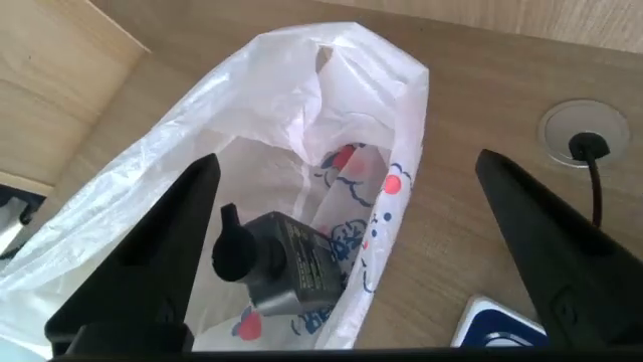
- Before the grasp: does the bottle fit within a 4.5 cm grip aperture? Reply YES or NO.
- NO.
- Camera-to-bottle range? Measure in cm.
- That's 20 cm.
